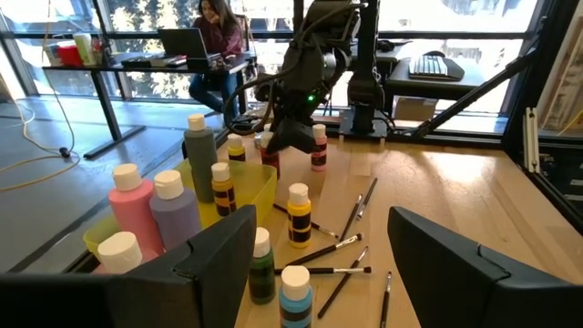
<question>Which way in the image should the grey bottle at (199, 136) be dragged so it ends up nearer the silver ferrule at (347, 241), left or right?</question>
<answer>Right</answer>
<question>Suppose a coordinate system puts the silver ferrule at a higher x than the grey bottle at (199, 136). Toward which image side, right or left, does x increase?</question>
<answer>Right</answer>
